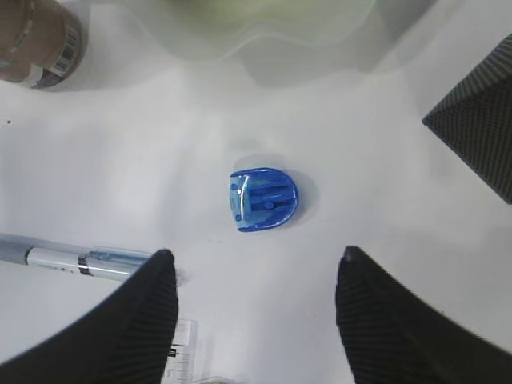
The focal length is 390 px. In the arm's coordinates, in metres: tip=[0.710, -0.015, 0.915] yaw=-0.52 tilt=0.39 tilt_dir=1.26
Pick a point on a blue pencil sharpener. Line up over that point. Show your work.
Blue pencil sharpener: at (264, 195)
Spot straight below the gripper: (266, 212)
Offset right in the picture ≈ -0.002 m
Offset up in the picture ≈ 0.009 m
Picture right, in the arm's axes = (cos(yaw), sin(yaw)) = (cos(-0.52), sin(-0.52)) = (0.868, -0.497)
Picture up, in the arm's axes = (-sin(yaw), cos(yaw)) = (0.497, 0.868)
Move = offset right × picture right + offset up × picture up = -0.002 × (0.868, -0.497) + 0.009 × (0.497, 0.868) = (0.003, 0.009) m
Target = tip + move = (0.710, -0.015) + (0.003, 0.009) = (0.713, -0.006) m
Length of the move = √(0.003² + 0.009²) = 0.009 m
Already lined up (within 0.02 m)? 0.009 < 0.02, so yes
